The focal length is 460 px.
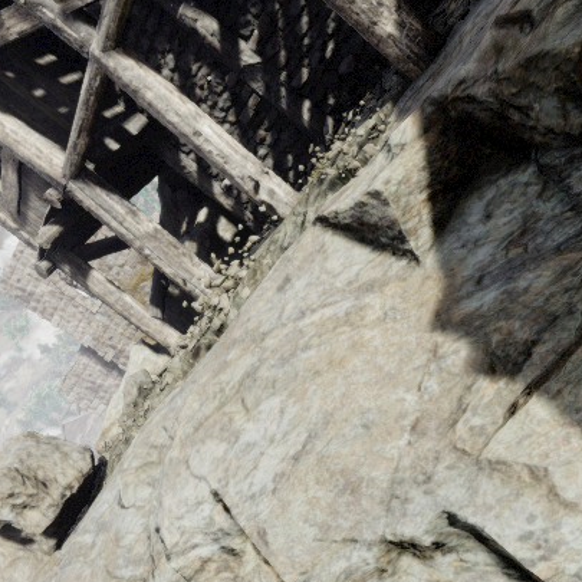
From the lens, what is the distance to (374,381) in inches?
126

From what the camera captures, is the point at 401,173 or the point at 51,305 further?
the point at 51,305

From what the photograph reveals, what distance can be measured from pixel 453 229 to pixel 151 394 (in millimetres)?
6087

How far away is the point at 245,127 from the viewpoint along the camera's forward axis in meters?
8.06

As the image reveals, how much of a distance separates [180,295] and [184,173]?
2.57 metres

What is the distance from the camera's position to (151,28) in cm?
750

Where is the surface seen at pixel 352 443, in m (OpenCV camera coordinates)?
(0.41, 1.02, 3.04)

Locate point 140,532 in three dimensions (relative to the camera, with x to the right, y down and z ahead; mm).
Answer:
(-1674, 2678, 4896)

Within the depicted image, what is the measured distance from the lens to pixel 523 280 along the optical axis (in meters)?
2.86

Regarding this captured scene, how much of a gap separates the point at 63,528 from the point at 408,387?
6779 mm

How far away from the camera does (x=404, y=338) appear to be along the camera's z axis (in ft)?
10.6

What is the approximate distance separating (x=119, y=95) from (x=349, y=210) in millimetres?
6547

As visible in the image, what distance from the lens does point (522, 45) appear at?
9.31 feet

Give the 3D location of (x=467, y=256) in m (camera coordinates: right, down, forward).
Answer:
(1.21, -0.23, 3.22)

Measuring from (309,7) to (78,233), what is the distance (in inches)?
234

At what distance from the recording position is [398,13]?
434cm

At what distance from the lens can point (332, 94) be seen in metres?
7.22

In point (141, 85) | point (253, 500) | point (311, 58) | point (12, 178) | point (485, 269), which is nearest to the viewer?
point (485, 269)

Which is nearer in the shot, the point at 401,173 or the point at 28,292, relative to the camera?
the point at 401,173

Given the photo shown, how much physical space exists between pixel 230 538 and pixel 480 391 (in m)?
2.35

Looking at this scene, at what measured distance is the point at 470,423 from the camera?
2.62 metres

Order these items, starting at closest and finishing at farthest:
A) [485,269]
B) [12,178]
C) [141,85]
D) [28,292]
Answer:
[485,269] < [141,85] < [12,178] < [28,292]

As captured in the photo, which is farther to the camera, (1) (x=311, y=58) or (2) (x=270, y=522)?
(1) (x=311, y=58)
